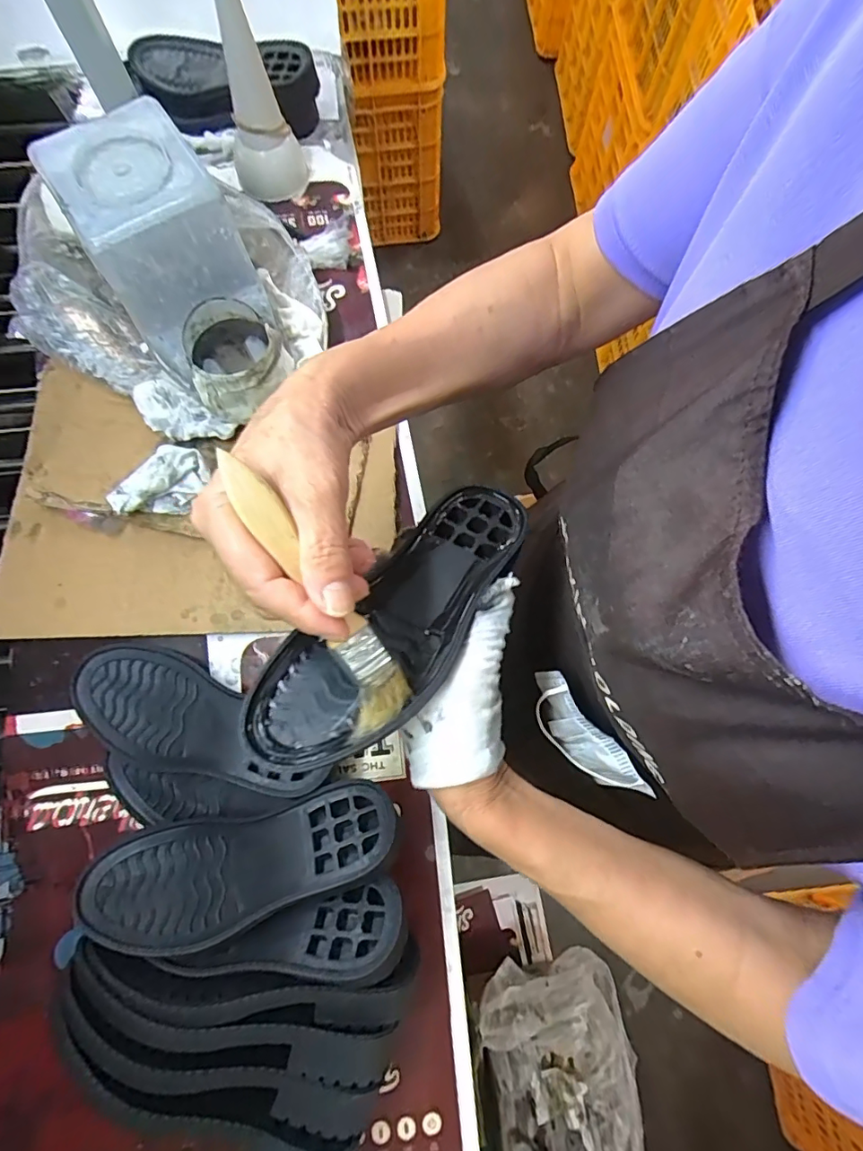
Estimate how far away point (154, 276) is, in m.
0.326
